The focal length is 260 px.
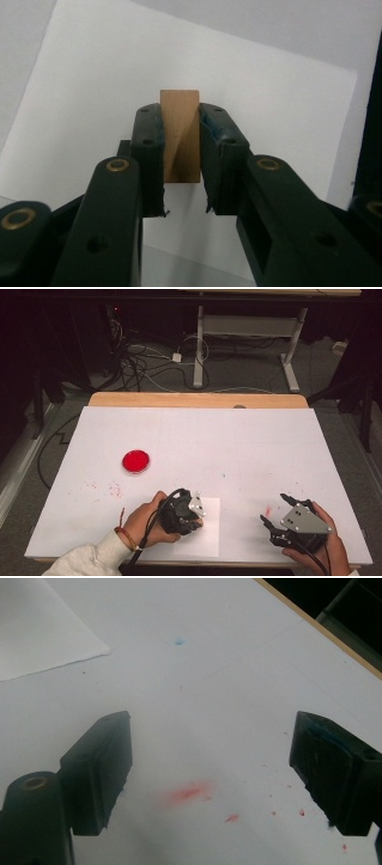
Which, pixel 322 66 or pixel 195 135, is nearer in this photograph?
pixel 195 135

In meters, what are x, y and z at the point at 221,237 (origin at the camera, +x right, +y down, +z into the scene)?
(0.013, 0.042, 0.117)

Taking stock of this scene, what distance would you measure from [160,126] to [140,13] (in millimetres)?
69

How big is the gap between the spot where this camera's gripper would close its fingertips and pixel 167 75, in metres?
0.03

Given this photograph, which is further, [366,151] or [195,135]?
[366,151]

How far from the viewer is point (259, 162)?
8.1 centimetres

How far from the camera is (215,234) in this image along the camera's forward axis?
117 mm

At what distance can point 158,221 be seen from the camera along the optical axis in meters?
0.12

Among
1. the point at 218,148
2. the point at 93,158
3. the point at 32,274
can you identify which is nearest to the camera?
the point at 32,274

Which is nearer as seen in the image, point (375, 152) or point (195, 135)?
point (195, 135)

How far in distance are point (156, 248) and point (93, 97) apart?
0.07 meters

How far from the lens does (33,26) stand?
0.396ft

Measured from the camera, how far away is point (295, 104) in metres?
0.13

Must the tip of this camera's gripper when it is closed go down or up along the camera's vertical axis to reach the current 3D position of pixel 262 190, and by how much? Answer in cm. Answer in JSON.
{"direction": "down", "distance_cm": 1.7}

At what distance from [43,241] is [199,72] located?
9.7cm

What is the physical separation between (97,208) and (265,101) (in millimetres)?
94

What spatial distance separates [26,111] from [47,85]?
1.6 centimetres

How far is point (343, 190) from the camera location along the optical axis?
12.4cm

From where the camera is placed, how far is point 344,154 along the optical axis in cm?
12.5

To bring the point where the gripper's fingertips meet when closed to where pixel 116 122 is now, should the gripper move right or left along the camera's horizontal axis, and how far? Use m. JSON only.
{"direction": "left", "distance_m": 0.029}

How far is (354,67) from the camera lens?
130 mm

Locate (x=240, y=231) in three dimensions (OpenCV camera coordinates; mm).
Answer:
(16, 28, 84)

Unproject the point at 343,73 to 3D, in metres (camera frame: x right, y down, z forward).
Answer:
(0.072, -0.033, 0.129)

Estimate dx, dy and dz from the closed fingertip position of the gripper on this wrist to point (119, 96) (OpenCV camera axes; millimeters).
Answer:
(-28, -18, 13)

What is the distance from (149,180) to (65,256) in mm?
37

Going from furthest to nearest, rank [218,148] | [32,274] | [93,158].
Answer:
[93,158] → [218,148] → [32,274]

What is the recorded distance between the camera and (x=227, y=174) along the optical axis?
0.274 ft
